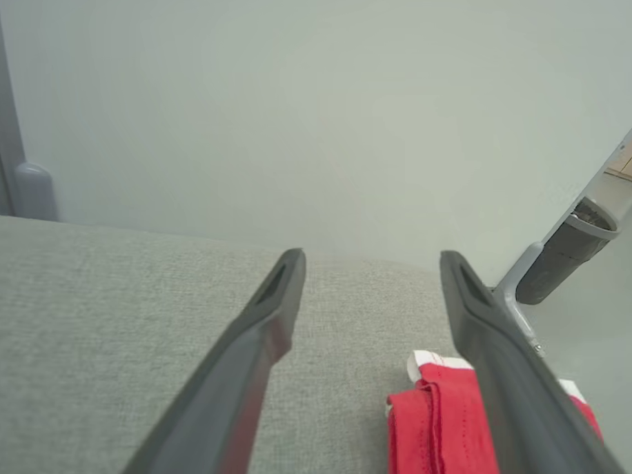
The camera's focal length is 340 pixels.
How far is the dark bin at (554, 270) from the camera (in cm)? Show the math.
True span ≈ 34.8 cm
Endpoints: (526, 304), (605, 209)
Span in pixels = sqrt((605 - 526)^2 + (304 - 209)^2) = 124 px
Distance from the camera = focal length * true span / span in pixels = 340 * 34.8 / 124 = 95.4 cm
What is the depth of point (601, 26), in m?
0.49
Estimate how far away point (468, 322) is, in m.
0.08
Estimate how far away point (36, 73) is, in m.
0.38
